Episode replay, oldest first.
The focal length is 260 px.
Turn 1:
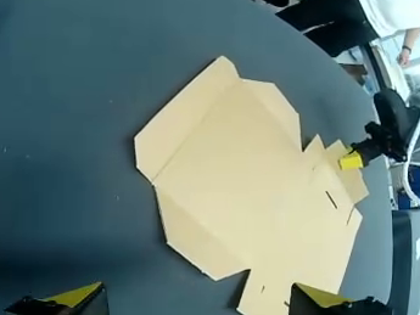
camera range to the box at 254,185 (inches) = 11.5
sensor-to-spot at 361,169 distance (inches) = 20.9
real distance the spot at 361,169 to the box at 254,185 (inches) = 15.3
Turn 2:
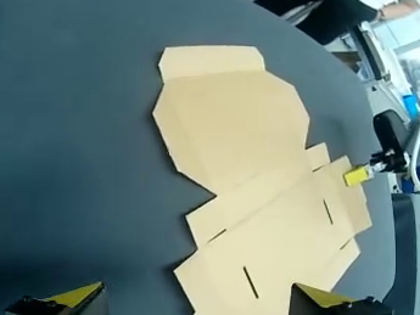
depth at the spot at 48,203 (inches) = 7.0
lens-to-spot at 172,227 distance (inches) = 9.2
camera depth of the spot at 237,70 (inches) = 13.9
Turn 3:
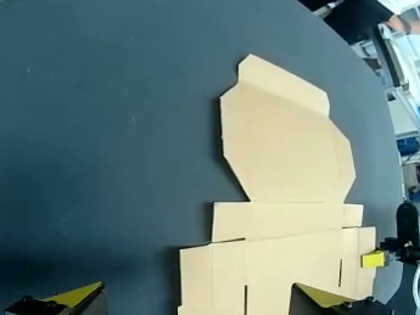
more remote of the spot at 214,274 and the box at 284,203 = box at 284,203
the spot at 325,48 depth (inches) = 18.7
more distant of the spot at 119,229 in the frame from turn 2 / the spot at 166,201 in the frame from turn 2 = spot at 166,201 in the frame from turn 2
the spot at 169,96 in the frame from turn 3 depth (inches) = 9.3
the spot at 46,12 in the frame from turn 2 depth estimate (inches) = 8.5
